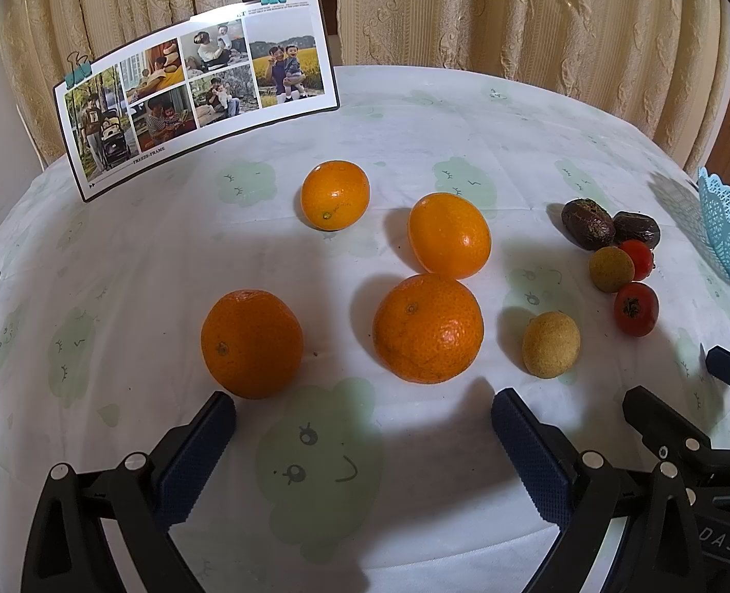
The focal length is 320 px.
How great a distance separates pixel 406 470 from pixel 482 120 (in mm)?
325

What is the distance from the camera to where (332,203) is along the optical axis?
0.153m

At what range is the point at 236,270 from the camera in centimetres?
15.5

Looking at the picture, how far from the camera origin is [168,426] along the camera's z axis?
104mm

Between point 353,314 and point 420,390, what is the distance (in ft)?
0.145

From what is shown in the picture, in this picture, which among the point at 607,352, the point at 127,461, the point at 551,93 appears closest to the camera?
the point at 127,461

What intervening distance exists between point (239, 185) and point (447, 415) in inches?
7.78

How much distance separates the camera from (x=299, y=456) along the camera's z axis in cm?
10.0

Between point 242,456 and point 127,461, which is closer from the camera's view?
point 127,461

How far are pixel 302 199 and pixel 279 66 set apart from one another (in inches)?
8.16

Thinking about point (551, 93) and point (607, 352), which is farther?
point (551, 93)

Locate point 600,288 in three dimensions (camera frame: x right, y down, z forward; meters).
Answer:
(0.133, -0.005, 0.143)

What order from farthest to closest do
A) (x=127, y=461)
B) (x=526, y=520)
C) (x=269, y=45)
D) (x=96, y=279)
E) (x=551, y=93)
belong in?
(x=551, y=93) → (x=269, y=45) → (x=96, y=279) → (x=526, y=520) → (x=127, y=461)

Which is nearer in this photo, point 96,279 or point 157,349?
point 157,349

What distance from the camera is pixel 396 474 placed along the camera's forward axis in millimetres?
96

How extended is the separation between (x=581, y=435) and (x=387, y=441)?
82 millimetres

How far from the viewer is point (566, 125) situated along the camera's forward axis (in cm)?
30.6

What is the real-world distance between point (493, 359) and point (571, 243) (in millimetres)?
108

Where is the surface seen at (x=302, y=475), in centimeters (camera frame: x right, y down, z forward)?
(-2.2, 6.2, 9.6)

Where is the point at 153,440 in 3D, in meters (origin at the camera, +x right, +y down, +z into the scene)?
(-0.087, 0.059, 0.099)

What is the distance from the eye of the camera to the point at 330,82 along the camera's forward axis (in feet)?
0.908

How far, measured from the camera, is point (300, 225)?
0.573ft

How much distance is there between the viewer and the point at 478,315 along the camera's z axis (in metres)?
0.107
